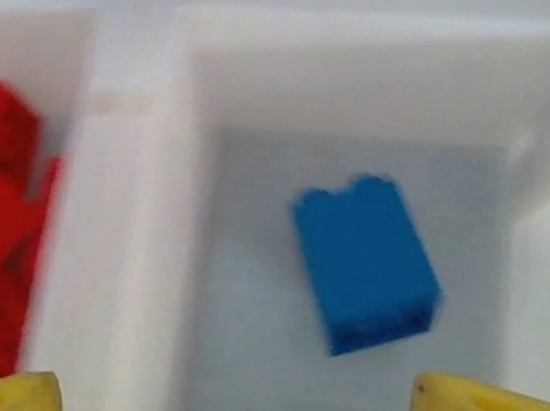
Question: To get to the single blue lego located at [360, 262], must the containers located at [118, 256] move right or left in the picture?
Answer: right

Question: Suppose the gripper extends 2.2 cm forward. Do the fingertips end up beyond the point level with the containers located at [118, 256]? Write 1 for yes and 0 for no.
Answer: 0

